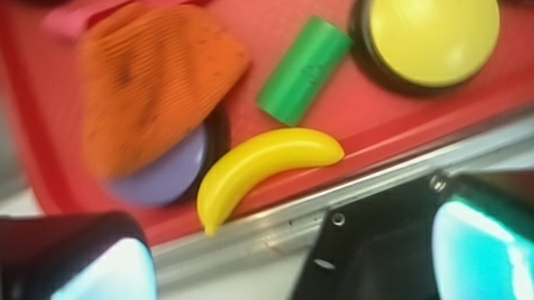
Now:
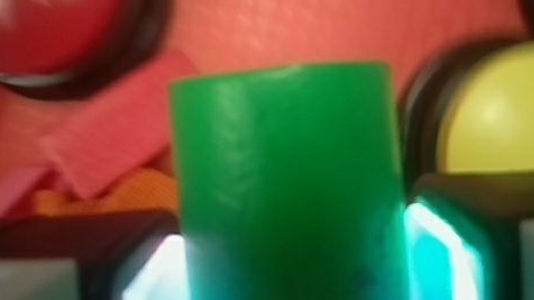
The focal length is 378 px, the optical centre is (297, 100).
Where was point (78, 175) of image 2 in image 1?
[155, 1]
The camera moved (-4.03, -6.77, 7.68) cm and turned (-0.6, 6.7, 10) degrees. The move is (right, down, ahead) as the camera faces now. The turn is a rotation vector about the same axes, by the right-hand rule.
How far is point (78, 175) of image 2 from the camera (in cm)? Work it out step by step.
Same point in image 1: (155, 1)
Lens distortion: too large to triangulate
Estimated depth ≈ 12.6 cm
